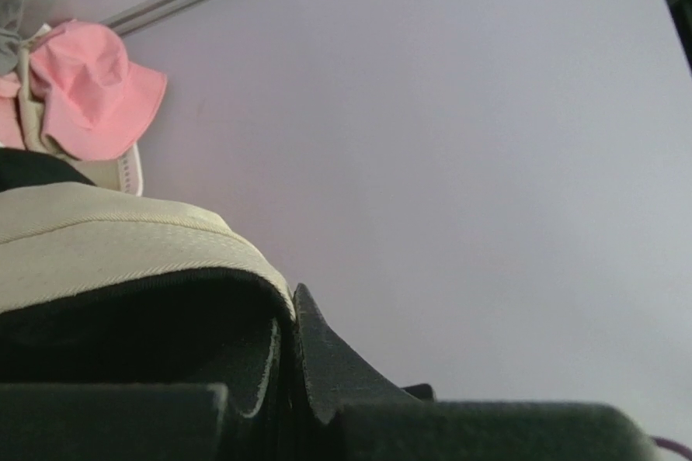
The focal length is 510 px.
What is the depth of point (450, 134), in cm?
81.6
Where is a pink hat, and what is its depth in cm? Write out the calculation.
Position in the image: (102, 91)
Edge pixels: (36, 47), (141, 135)
Size in pixels = √((141 - 36)² + (135 - 47)²) = 137 px
Physical size ≈ 20.6 cm
Distance from the camera = focal length × physical size / size in pixels = 510 × 20.6 / 137 = 76.7 cm
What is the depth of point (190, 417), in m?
0.033
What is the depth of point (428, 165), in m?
0.821
